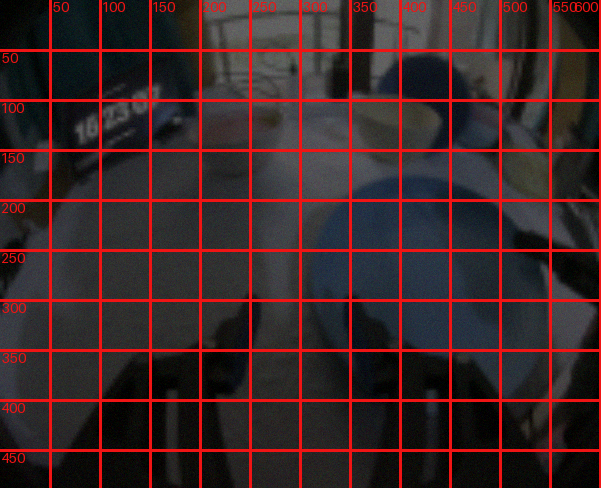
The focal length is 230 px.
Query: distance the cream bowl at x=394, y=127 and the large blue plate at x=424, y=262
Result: 15.3 cm
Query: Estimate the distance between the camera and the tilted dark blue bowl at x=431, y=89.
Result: 26.0 cm
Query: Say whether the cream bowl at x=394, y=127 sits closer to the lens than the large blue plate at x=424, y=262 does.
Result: no
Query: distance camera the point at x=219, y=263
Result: 18.2 cm
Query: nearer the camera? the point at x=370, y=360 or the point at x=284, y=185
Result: the point at x=370, y=360
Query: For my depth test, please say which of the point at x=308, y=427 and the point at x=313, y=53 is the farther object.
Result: the point at x=313, y=53
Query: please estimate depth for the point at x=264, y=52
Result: 137.4 cm
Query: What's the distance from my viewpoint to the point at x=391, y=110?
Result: 28.0 cm
